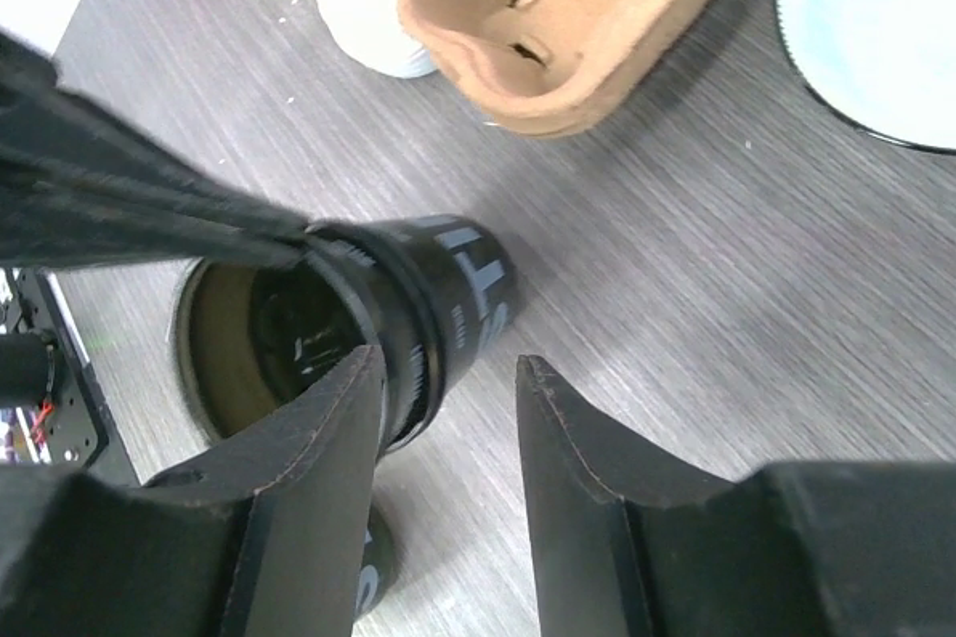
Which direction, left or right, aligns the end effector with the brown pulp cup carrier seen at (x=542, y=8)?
Right
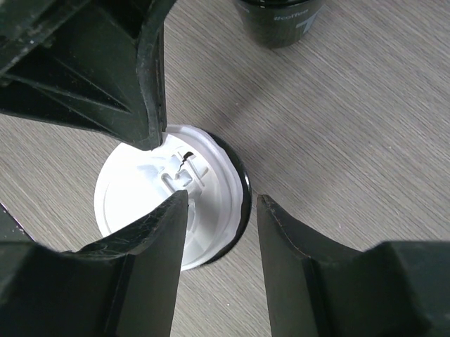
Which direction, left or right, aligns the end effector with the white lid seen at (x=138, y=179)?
Left
